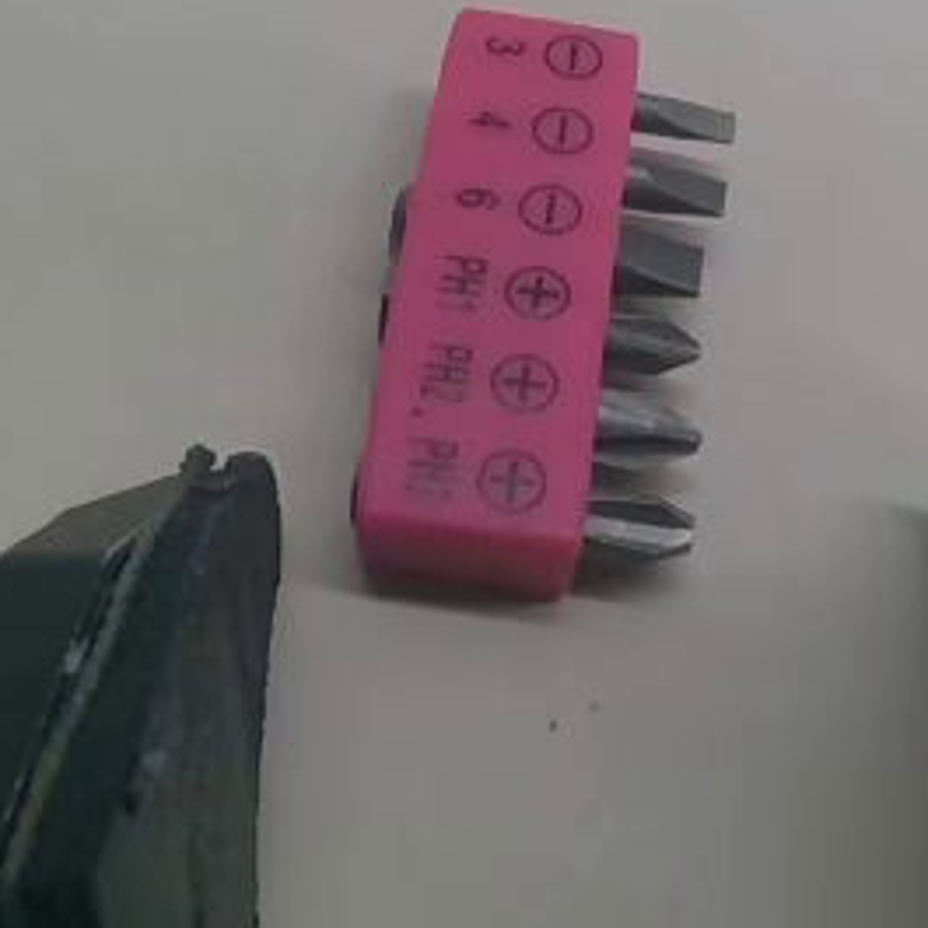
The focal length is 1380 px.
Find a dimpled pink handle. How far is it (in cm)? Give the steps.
Pixel: (485, 393)
Opposite edges: (395, 286), (606, 320)
Size in pixels = √((606 - 395)² + (320 - 286)²) = 214 px
Physical size ≈ 1.5 cm
Depth = focal length × physical size / size in pixels = 1380 × 1.5 / 214 = 9.7 cm
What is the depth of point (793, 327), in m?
0.109
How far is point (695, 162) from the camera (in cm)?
11.7
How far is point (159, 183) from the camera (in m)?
0.114
